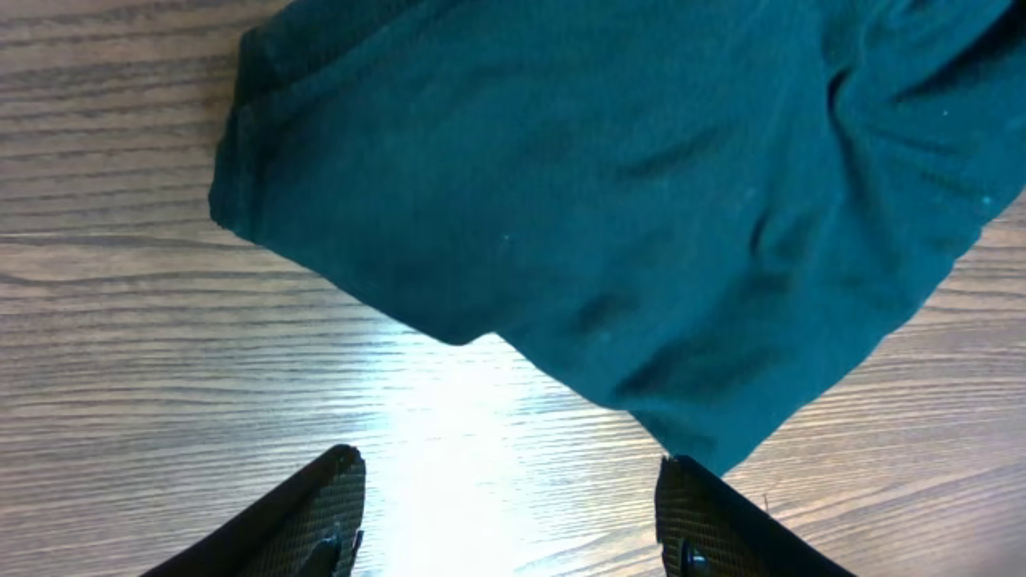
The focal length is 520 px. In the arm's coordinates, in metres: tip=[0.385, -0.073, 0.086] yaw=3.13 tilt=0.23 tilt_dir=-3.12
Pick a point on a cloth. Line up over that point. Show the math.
Cloth: pixel (670, 186)
Where the gripper would land: (450, 278)
Offset right in the picture ≈ 0.077 m
Offset up in the picture ≈ 0.027 m
Picture right, in the arm's axes = (cos(yaw), sin(yaw)) = (cos(3.13), sin(3.13)) = (-1.000, 0.012)
Picture up, in the arm's axes = (-sin(yaw), cos(yaw)) = (-0.012, -1.000)
Move = offset right × picture right + offset up × picture up = 0.077 × (-1.000, 0.012) + 0.027 × (-0.012, -1.000) = (-0.077, -0.026) m
New position = tip + move = (0.385, -0.073) + (-0.077, -0.026) = (0.308, -0.099) m
Distance to move = √((-0.077)² + (-0.026)²) = 0.081 m
Lined up already (within 0.02 m)? 0.081 ≥ 0.02, so no
